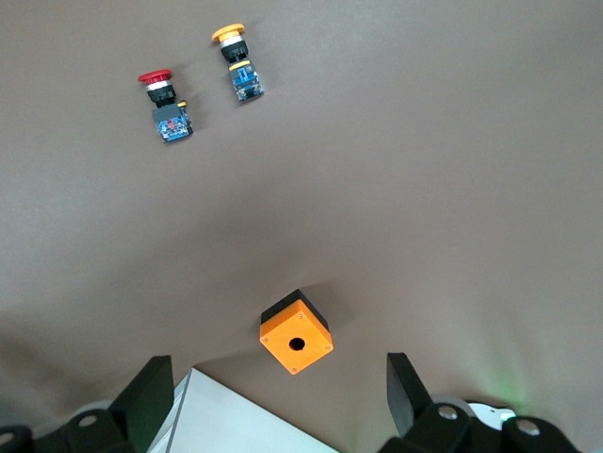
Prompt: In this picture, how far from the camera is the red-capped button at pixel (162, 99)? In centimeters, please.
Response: roughly 41.8 cm

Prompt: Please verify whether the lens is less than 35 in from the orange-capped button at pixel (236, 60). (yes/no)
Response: yes

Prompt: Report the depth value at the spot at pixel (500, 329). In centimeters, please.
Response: roughly 58.9 cm

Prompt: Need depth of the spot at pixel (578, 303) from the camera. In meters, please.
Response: roughly 0.583 m

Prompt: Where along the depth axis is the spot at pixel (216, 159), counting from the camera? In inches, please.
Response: roughly 18.4 in

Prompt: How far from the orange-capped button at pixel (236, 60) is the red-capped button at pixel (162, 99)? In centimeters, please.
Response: roughly 9.6 cm

